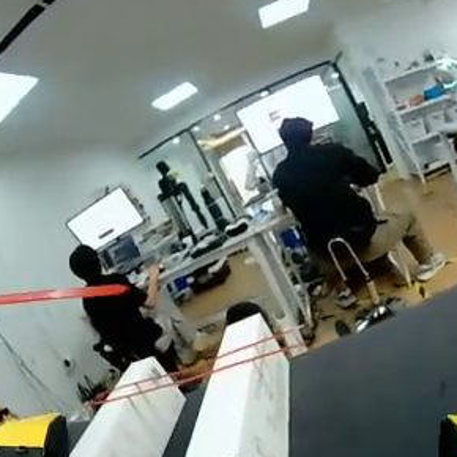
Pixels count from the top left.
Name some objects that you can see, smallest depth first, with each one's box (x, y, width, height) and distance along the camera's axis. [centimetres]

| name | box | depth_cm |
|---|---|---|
| computer monitor | [66, 188, 79, 63] | 242.3 |
| ceiling light panel | [151, 82, 48, 28] | 419.0 |

